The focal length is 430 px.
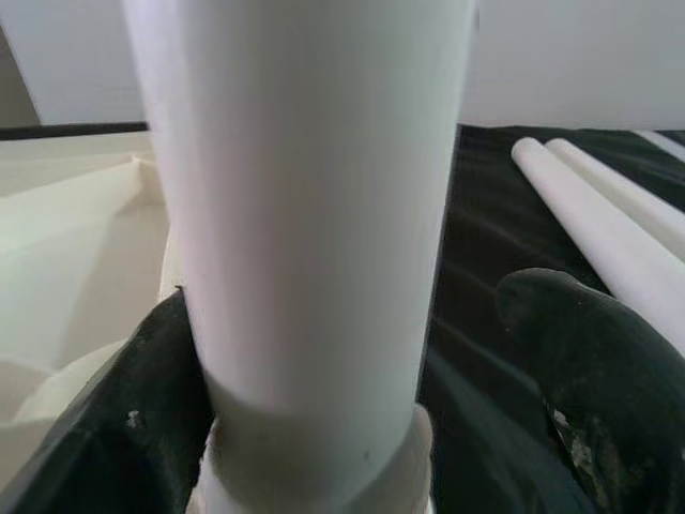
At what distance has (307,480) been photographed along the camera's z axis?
0.219 ft

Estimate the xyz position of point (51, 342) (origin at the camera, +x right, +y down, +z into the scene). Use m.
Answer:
(-0.143, 0.045, 0.210)

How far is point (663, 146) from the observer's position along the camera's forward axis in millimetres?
468

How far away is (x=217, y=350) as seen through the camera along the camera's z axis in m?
0.062

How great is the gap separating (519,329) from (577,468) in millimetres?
26

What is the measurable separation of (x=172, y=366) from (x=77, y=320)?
197mm

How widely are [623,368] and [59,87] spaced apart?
2.134 ft

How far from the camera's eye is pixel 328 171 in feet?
0.166

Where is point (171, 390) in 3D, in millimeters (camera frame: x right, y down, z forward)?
(-25, 20, 63)

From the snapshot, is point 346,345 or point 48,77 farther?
point 48,77

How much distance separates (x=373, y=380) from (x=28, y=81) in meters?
0.656

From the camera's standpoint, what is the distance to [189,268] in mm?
60

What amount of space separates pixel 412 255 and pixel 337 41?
0.029 meters

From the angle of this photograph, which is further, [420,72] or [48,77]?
[48,77]

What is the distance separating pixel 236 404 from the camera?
65 mm

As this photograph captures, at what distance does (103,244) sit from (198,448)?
264mm

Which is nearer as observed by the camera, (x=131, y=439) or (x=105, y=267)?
(x=131, y=439)

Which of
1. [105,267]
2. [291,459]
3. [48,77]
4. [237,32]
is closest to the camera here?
[237,32]

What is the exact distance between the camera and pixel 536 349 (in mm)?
79

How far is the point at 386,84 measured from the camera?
0.049m

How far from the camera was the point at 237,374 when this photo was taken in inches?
2.45

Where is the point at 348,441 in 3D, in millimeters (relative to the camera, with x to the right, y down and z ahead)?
(1, 28, 64)

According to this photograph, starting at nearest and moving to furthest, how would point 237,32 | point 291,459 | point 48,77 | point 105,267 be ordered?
point 237,32 < point 291,459 < point 105,267 < point 48,77
